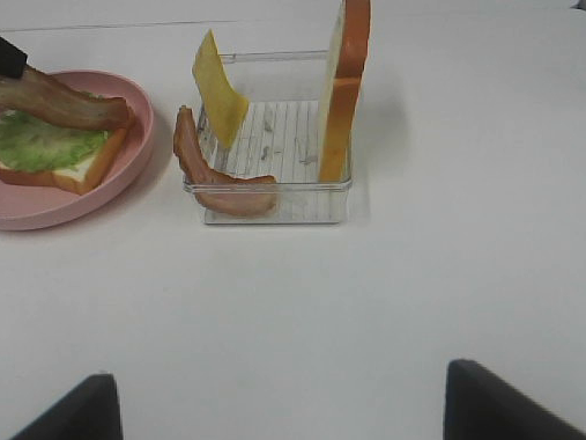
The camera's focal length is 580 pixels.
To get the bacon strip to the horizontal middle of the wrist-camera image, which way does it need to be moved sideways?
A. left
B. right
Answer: B. right
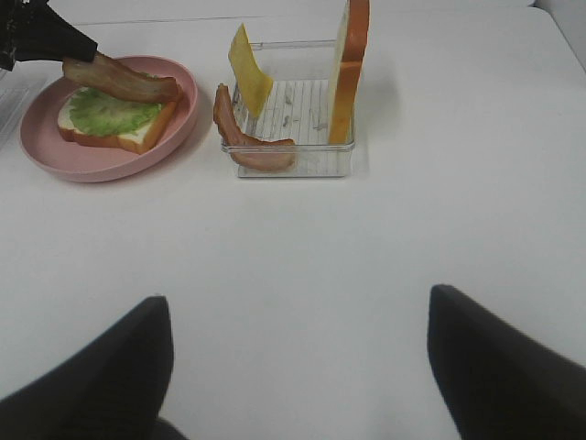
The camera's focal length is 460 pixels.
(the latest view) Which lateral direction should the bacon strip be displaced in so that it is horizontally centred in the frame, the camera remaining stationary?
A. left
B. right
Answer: B. right
